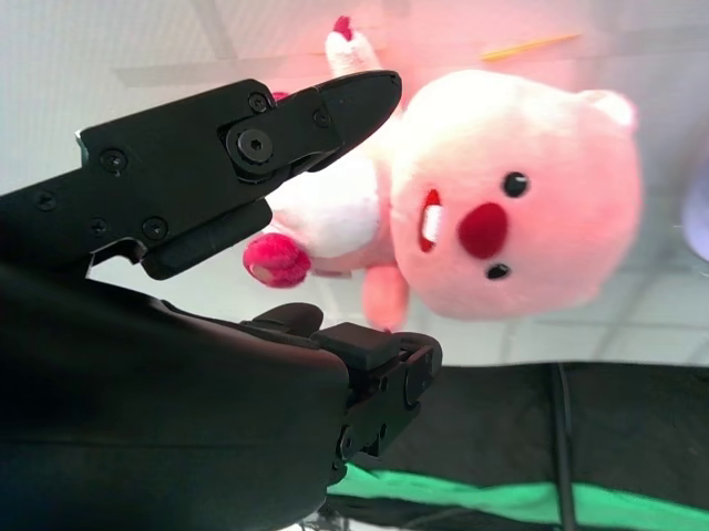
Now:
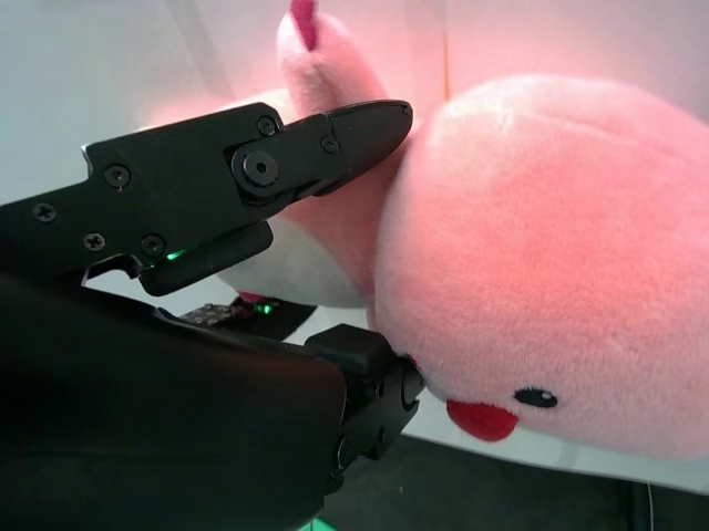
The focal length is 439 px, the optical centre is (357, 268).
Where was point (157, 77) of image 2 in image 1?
hidden
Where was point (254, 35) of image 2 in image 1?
hidden
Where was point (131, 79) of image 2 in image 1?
hidden
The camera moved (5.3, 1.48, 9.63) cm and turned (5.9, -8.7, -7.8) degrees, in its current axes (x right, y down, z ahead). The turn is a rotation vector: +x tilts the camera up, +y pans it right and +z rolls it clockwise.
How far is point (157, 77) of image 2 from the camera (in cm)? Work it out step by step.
Match in image 1: hidden, so can't triangulate
Depth ~ 17.9 cm
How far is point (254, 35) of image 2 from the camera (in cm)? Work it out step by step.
Match in image 1: hidden, so can't triangulate
Depth ~ 15.3 cm
